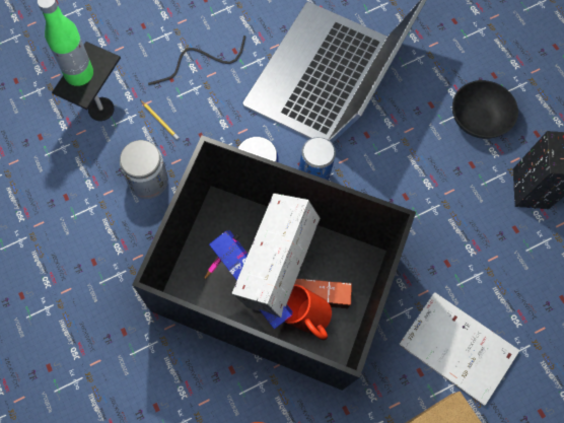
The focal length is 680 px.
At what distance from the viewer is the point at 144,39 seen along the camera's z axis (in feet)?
5.057

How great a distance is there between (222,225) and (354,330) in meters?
0.335

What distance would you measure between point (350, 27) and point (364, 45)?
5.5 cm

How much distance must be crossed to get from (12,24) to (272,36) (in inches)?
24.07

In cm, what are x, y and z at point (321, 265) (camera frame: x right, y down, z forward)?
(7.7, 10.8, 137.2)

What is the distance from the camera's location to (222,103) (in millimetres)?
1491

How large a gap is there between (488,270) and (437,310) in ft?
0.451

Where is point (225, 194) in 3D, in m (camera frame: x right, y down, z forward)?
(-0.118, -0.036, 1.416)

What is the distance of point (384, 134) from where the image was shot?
1481 millimetres

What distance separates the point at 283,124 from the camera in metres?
1.467

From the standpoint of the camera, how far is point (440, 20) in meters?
1.585

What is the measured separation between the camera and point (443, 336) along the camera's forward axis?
1329mm

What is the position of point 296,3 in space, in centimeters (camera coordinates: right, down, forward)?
(3.3, -48.4, 158.8)

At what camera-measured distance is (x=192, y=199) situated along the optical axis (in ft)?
4.245

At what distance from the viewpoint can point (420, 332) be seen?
1.330 m

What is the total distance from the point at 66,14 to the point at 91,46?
0.869ft

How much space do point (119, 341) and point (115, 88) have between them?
0.567 metres

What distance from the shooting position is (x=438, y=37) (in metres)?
1.570
